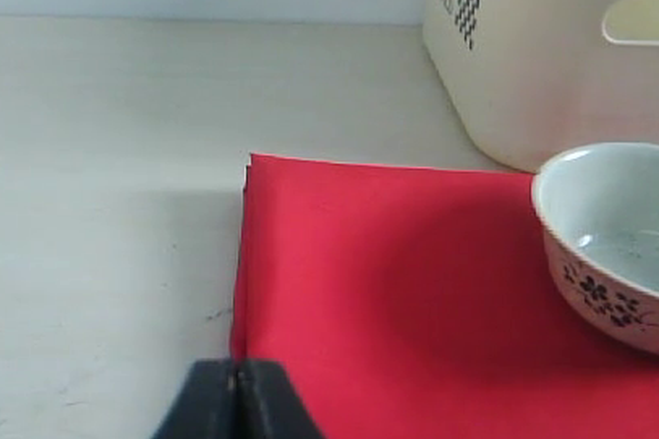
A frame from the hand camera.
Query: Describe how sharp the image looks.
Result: The image is somewhat soft and grainy, with the dark gripper at the bottom edge blurred.
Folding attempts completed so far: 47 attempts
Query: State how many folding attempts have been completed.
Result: 47 folding attempts have been completed.
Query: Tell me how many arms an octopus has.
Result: An octopus has eight arms.
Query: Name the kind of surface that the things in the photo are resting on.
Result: A pale, scuffed tabletop
Query: Figure out the three-component gripper-frame offset to the bin located at (595, 15). Report lengths in cm.
Result: Right: 18.1 cm / up: 1.9 cm / forward: 31.5 cm
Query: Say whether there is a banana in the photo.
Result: No, there is no banana in view.
